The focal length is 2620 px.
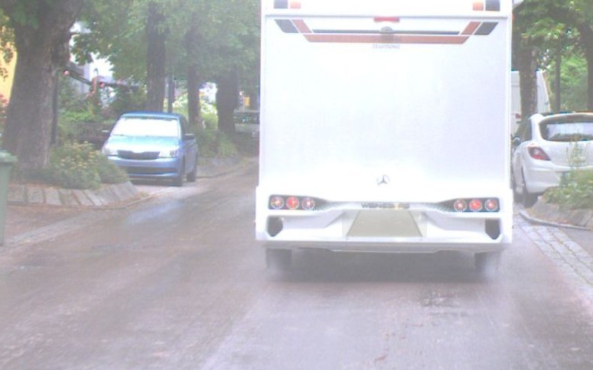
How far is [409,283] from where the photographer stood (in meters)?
22.5

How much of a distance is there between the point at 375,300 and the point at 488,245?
1075 mm

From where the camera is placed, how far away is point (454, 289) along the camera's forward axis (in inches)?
885

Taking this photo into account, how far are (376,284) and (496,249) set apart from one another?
3.52ft

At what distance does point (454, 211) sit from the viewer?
73.4 ft

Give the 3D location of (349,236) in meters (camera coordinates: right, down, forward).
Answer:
(0.45, 0.44, 22.43)

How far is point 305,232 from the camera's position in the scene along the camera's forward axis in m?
22.4

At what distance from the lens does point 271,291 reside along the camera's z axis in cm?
2145

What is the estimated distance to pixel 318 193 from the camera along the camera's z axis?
73.8ft

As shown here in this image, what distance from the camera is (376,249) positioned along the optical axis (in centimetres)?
2242

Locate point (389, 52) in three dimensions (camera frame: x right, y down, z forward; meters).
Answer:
(0.80, -1.13, 22.44)

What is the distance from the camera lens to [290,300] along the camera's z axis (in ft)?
67.7

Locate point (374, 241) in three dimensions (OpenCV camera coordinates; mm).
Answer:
(669, 476, 22401)

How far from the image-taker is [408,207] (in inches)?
878
